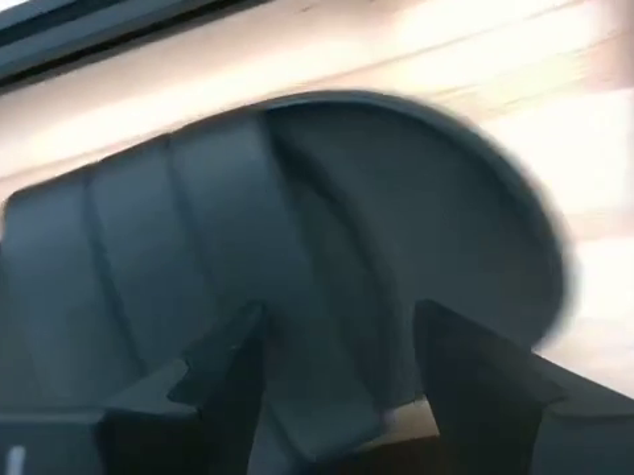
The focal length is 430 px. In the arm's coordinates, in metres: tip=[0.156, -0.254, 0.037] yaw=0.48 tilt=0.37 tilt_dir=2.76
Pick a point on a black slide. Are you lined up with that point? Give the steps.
Black slide: at (281, 226)
Going straight down, the gripper lands at: (361, 293)
Gap right in the picture ≈ -0.020 m
Gap up in the picture ≈ 0.020 m
Picture right, in the arm's axes = (cos(yaw), sin(yaw)) = (cos(0.48), sin(0.48)) = (0.887, 0.462)
Picture up, in the arm's axes = (-sin(yaw), cos(yaw)) = (-0.462, 0.887)
Move = gap right · picture right + gap up · picture up = -0.020 · (0.887, 0.462) + 0.020 · (-0.462, 0.887) = (-0.027, 0.009) m
Goal = tip + move = (0.156, -0.254) + (-0.027, 0.009) = (0.129, -0.245) m
Distance to move = √((-0.027)² + 0.009²) = 0.028 m
Lined up (within 0.02 m)? 0.028 ≥ 0.02, so no
